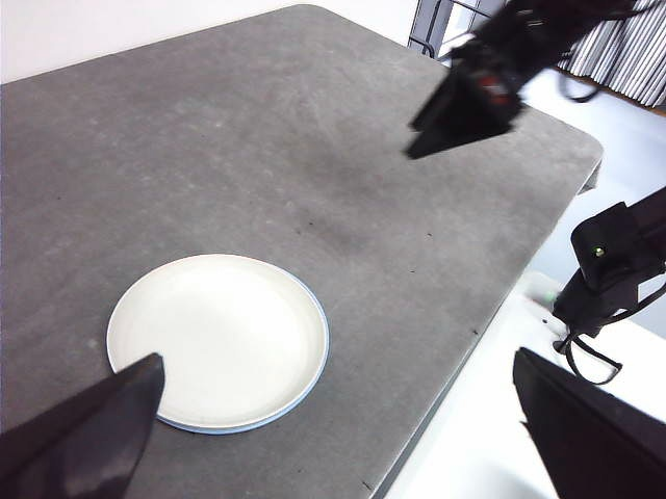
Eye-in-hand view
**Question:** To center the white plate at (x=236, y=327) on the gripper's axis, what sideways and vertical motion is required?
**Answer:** left 11.0 cm, down 17.8 cm

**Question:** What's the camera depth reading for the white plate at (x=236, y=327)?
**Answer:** around 49.3 cm

